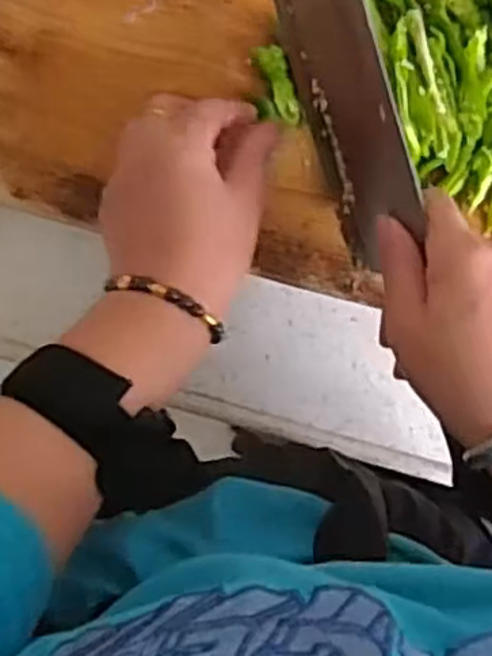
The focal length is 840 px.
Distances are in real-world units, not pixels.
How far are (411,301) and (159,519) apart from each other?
14.6 centimetres

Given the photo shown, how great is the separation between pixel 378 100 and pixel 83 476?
0.198 m

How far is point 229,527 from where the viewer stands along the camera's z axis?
37.9 centimetres

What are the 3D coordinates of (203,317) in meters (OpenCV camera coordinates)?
(-0.017, -0.006, 0.356)

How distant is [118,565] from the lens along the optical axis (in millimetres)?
363

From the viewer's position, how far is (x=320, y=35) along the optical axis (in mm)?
372

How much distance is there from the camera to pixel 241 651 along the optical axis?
227mm

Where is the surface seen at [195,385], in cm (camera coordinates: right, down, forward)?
(-2.9, 3.1, 50.1)

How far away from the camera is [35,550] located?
31.1cm

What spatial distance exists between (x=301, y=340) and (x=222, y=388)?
54 millimetres

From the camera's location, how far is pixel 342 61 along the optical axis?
36.7cm

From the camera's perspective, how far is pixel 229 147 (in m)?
0.395

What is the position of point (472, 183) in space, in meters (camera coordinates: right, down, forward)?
(0.124, -0.079, 0.448)

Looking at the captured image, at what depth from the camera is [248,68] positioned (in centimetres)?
43.6

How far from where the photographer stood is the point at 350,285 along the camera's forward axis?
0.462 meters

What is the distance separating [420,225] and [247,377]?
0.170 m

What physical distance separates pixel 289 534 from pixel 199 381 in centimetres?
14.7
